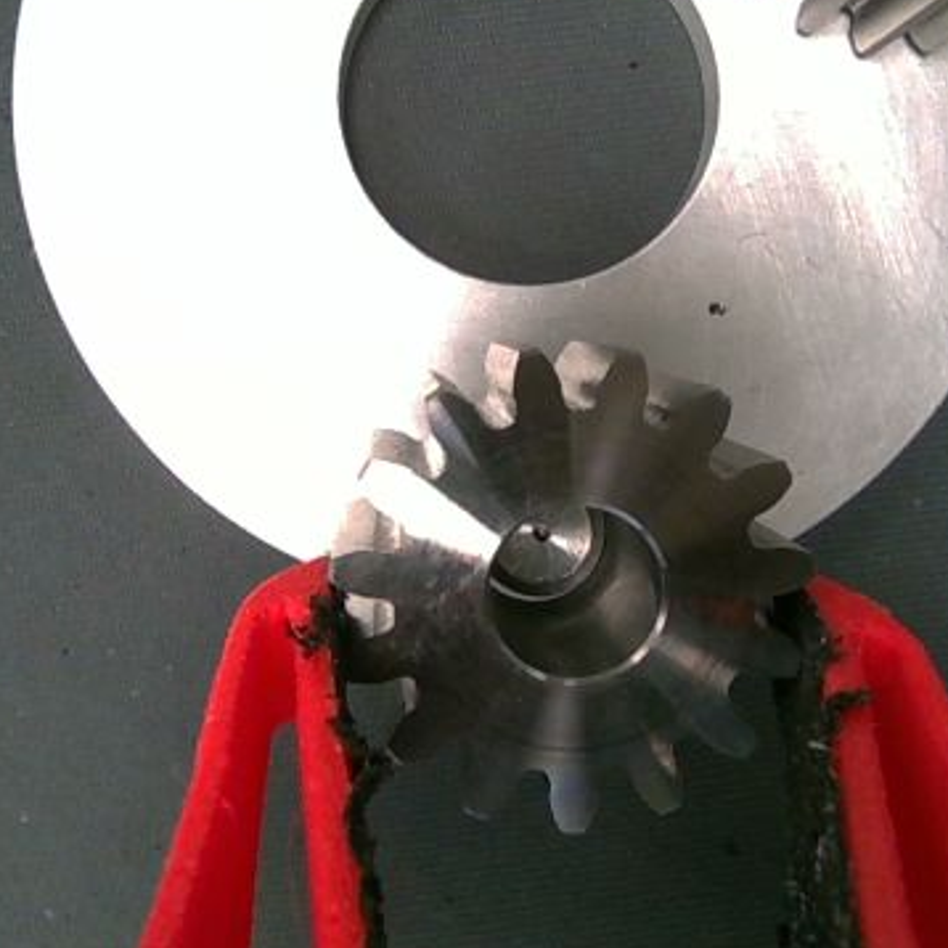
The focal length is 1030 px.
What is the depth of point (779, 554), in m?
0.088
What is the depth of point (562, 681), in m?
0.085
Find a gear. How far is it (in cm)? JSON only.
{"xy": [562, 552], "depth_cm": 9.2}
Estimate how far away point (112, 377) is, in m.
0.137
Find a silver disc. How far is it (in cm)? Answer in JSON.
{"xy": [252, 313], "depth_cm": 13.7}
